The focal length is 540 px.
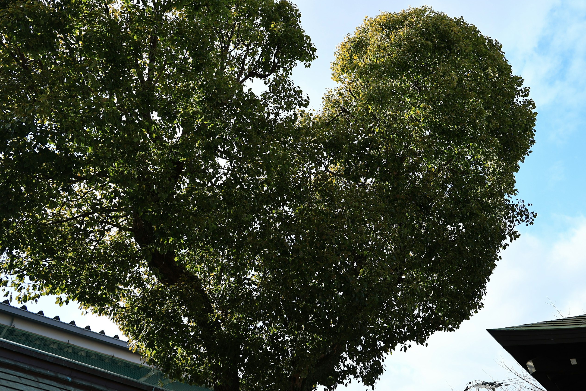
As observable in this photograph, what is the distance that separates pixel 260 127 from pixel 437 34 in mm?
5019

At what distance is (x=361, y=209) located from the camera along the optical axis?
28.9 feet

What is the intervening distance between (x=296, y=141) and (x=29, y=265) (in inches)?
190

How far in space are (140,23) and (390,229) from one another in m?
5.18

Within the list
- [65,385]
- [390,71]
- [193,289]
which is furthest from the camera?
[390,71]

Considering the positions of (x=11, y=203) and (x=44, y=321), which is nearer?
(x=11, y=203)

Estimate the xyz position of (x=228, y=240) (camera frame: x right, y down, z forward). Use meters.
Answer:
(-1.02, 0.71, 8.61)

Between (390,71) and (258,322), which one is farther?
(390,71)

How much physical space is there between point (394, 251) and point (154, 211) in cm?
386

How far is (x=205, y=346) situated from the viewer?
8842 mm

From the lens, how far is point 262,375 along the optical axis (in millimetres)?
8787

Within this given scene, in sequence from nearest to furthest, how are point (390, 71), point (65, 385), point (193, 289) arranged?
point (65, 385) < point (193, 289) < point (390, 71)

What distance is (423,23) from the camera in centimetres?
1159

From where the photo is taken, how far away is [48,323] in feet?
33.6

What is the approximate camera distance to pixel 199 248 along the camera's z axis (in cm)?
884

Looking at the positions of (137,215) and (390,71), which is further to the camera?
(390,71)

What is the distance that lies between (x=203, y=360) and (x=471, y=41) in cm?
855

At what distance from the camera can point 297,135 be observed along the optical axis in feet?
31.4

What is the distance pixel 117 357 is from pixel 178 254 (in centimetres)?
364

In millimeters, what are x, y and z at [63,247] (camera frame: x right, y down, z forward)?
(-3732, 849, 8987)

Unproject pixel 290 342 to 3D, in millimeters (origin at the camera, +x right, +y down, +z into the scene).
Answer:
(-37, 2400, 8851)

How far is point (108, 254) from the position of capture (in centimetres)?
927

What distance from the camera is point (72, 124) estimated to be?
24.3 feet
